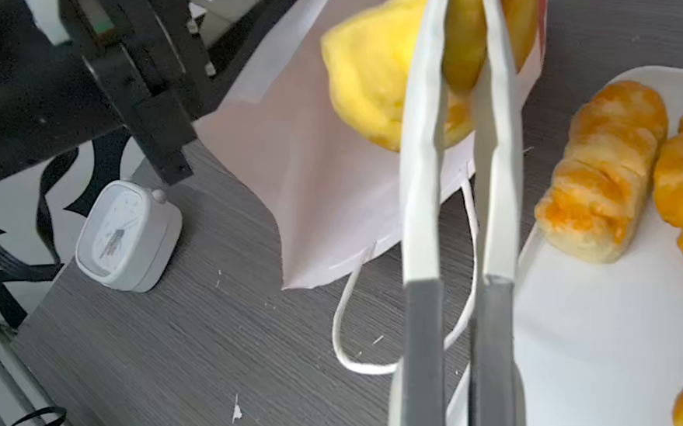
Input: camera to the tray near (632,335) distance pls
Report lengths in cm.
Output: Roughly 28 cm from the viewpoint.
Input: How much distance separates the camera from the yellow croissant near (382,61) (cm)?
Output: About 14 cm from the camera.
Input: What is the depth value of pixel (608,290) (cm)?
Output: It's roughly 30 cm from the lens.
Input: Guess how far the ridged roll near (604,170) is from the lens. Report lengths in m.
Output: 0.30 m or so.
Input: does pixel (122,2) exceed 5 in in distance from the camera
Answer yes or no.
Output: yes
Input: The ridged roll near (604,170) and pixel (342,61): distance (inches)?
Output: Approximately 9 in.
